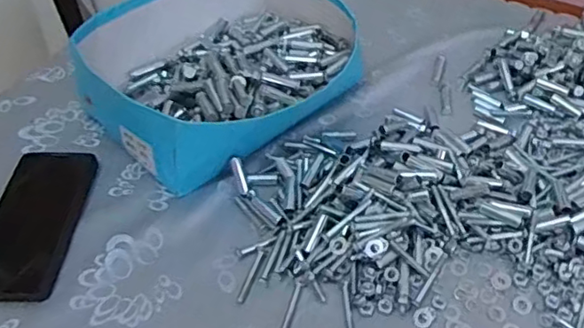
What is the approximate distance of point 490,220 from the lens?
21.10 inches

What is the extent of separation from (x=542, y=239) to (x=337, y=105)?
0.282 m

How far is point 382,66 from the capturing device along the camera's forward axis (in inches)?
28.96

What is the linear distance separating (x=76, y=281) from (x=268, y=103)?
0.786 feet

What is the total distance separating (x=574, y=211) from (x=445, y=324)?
16.7cm

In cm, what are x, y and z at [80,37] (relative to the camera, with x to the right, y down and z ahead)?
(-22.7, -13.8, 65.3)

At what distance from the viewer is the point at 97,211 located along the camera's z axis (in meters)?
0.594

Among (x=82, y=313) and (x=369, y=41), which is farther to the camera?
(x=369, y=41)

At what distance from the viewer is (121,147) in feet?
2.109

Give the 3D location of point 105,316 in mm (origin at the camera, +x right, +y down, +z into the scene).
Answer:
(-156, 129, 519)

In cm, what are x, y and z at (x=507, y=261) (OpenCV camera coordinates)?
(20.3, 9.1, 52.9)

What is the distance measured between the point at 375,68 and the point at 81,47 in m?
0.343

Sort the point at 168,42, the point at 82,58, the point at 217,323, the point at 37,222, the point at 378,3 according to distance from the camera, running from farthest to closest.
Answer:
1. the point at 378,3
2. the point at 168,42
3. the point at 82,58
4. the point at 37,222
5. the point at 217,323

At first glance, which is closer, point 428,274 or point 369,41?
point 428,274

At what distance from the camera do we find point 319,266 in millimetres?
526

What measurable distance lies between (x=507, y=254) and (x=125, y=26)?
48.8 cm

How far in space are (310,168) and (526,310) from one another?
0.245 metres

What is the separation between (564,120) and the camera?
64.2 cm

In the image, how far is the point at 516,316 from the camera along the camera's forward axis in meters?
0.498

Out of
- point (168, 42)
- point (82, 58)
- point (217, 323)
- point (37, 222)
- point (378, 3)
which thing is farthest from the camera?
point (378, 3)

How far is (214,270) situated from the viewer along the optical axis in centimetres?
54.3

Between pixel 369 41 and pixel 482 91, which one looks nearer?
pixel 482 91

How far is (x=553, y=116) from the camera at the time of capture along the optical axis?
0.646 meters
